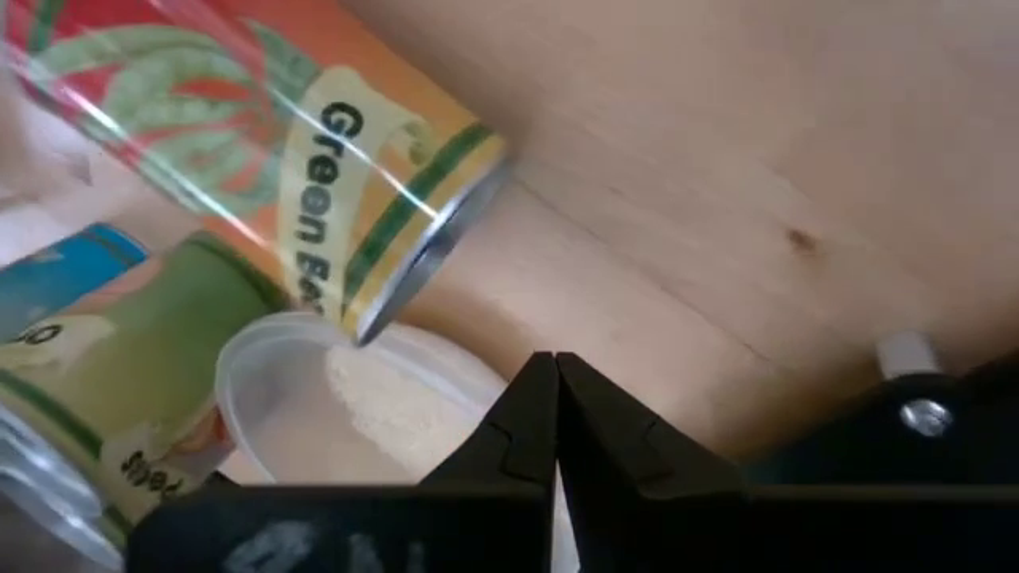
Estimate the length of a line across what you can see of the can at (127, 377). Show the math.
Physical size ≈ 8.5 cm
Endpoints: (65, 311), (214, 469)
Apparent size = √((214 - 65)² + (469 - 311)²) = 217 px
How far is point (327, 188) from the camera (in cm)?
10.2
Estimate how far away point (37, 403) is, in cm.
16.0
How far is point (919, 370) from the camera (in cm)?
12.9
